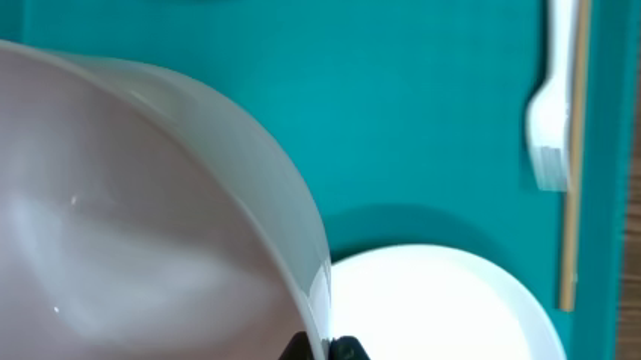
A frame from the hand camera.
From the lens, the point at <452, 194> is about 244 millimetres away.
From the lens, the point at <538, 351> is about 253 millimetres away.
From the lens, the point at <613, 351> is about 261 millimetres away.
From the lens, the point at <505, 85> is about 250 millimetres away.
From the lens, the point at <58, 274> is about 129 millimetres away.
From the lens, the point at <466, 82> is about 243 millimetres away.
